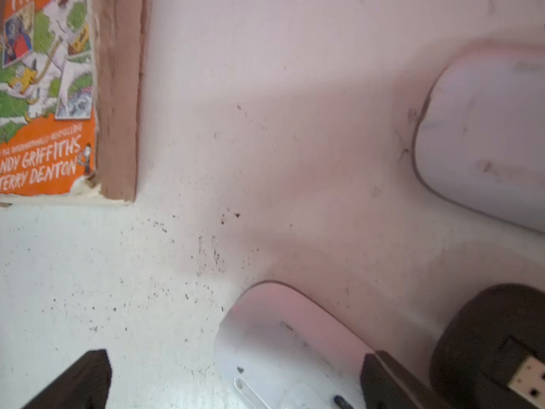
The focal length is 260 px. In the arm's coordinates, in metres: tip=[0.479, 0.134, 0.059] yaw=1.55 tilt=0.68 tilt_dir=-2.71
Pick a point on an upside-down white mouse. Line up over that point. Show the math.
Upside-down white mouse: pixel (288, 369)
Where the gripper would land: (259, 346)
Offset right in the picture ≈ 0.012 m
Offset up in the picture ≈ -0.007 m
Picture right, in the arm's axes = (cos(yaw), sin(yaw)) = (cos(1.55), sin(1.55)) = (0.021, 1.000)
Picture up, in the arm's axes = (-sin(yaw), cos(yaw)) = (-1.000, 0.021)
Move = offset right · picture right + offset up · picture up = 0.012 · (0.021, 1.000) + (-0.007) · (-1.000, 0.021) = (0.007, 0.012) m
New position = tip + move = (0.479, 0.134) + (0.007, 0.012) = (0.486, 0.146) m
Distance to move = √(0.007² + 0.012²) = 0.014 m
Lined up before the move (within 0.02 m)? 0.014 < 0.02, so yes
